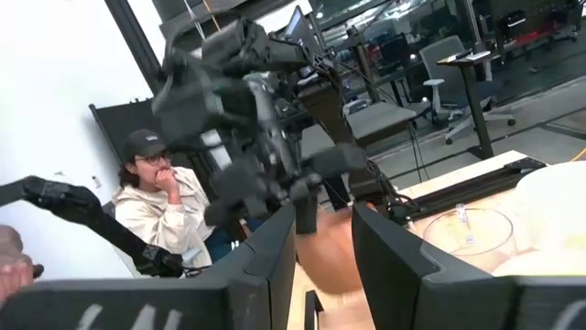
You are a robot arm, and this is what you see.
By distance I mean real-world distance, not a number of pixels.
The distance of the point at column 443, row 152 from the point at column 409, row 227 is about 2.71 m.
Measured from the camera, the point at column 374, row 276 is 0.08 m away.
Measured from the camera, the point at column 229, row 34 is 0.25 m away.
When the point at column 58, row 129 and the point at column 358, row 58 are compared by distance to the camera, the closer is the point at column 358, row 58.
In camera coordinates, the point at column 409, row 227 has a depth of 0.69 m.
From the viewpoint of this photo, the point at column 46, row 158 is 2.66 m away.
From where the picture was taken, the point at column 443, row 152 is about 3.08 m away.
